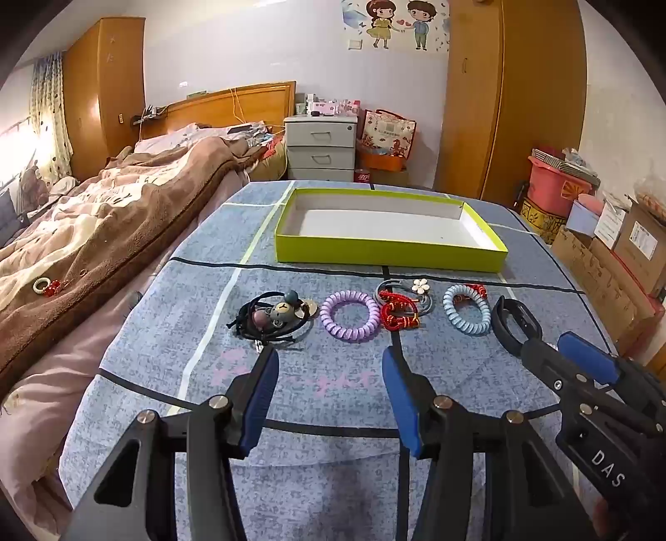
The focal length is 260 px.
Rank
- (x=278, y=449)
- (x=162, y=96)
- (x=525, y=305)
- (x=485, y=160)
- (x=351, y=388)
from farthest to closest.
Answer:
(x=162, y=96), (x=485, y=160), (x=525, y=305), (x=351, y=388), (x=278, y=449)

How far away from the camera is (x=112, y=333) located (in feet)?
1.105

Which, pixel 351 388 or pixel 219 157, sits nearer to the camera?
pixel 351 388

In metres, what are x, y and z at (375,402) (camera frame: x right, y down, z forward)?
(0.030, 0.076, 0.154)

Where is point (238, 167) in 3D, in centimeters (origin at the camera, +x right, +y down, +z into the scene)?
(-35.5, -46.8, 89.0)

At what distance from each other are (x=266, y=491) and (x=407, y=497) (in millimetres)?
82

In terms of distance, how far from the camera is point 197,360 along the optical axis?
17.5cm

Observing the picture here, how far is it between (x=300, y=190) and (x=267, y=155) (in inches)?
39.90

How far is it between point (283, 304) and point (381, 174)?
5.165 feet

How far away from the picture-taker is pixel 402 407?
0.083 metres

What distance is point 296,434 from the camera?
139 mm

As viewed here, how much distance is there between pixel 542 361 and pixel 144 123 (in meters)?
2.634

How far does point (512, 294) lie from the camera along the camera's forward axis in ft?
0.797

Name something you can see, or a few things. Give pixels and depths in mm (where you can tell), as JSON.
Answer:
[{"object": "empty lime-green box", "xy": [391, 260], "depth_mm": 268}, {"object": "flower tie", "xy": [420, 286]}, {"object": "purple spiral ring", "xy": [351, 316]}, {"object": "black band", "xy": [514, 323]}, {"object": "light-blue spiral ring", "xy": [467, 314]}, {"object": "bear charm", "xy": [275, 318], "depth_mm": 207}]

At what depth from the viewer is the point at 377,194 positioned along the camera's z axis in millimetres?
368

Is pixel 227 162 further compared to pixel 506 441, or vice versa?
pixel 227 162

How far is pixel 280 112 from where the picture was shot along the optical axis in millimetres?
1428

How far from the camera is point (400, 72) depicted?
1.236m
